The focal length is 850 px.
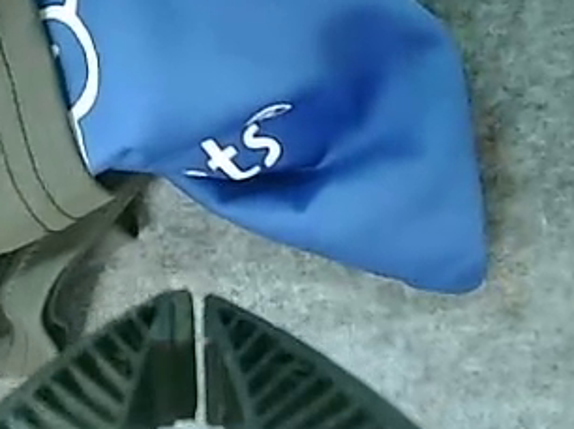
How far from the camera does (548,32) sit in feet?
0.74

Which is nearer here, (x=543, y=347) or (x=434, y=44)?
(x=434, y=44)

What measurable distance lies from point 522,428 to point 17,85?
16.2cm

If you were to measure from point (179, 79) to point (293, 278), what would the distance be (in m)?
0.08

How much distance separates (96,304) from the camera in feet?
0.82

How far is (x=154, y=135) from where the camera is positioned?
0.640 feet

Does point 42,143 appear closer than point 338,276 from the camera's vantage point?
Yes

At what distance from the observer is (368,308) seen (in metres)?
0.24

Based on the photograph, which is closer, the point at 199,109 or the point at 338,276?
the point at 199,109

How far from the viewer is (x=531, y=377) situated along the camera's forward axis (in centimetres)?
23.9

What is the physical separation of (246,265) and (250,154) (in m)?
0.04

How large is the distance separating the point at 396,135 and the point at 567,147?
5.3 cm

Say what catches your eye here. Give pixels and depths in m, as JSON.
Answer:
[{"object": "blue shirt", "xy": [284, 81], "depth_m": 0.196}]

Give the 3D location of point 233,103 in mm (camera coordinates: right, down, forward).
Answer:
(-12, -26, 196)

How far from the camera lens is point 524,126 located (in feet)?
0.76

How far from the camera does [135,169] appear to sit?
0.20 m

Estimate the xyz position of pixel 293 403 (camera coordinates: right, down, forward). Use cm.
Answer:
(0.1, 2.3, 10.6)

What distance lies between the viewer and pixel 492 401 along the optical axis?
240 millimetres
